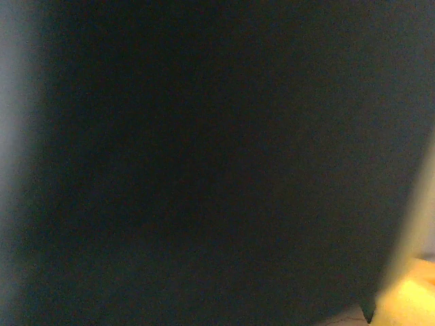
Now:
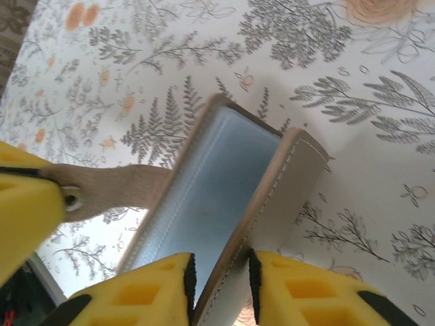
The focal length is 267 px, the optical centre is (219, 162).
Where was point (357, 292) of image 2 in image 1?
on the gripper
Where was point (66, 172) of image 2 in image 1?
moved
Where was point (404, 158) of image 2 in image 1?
out of view
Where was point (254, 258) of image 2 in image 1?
on the gripper
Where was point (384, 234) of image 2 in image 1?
out of view
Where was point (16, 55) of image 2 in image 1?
out of view
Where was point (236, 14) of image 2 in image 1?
out of view
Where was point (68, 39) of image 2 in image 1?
out of view
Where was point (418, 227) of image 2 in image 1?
out of view
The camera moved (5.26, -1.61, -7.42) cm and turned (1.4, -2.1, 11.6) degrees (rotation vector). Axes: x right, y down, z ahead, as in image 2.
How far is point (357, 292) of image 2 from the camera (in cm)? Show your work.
Same point in image 1: it moves with the camera, so can't triangulate
Estimated depth ~ 6.2 cm
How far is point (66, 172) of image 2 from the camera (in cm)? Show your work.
Same point in image 1: it moved, so can't triangulate
Estimated depth ~ 8.2 cm
